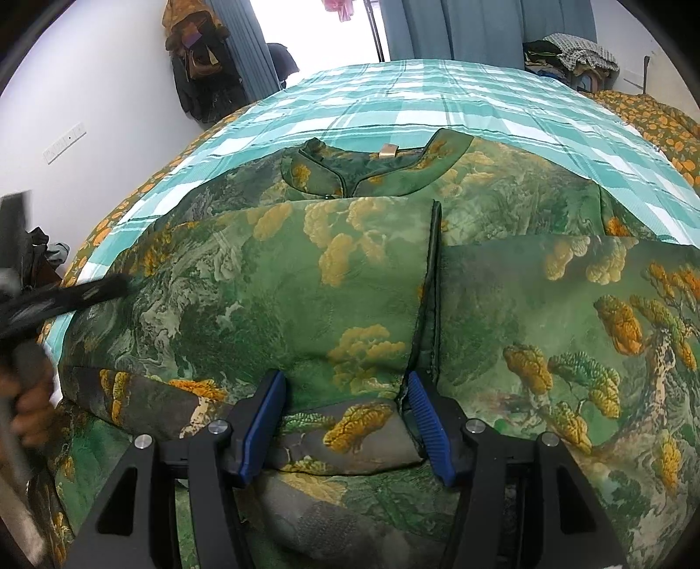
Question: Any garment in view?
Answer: yes

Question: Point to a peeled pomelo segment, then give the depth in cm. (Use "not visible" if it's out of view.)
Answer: not visible

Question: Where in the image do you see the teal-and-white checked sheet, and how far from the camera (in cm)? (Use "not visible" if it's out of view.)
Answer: column 437, row 101, 38 centimeters

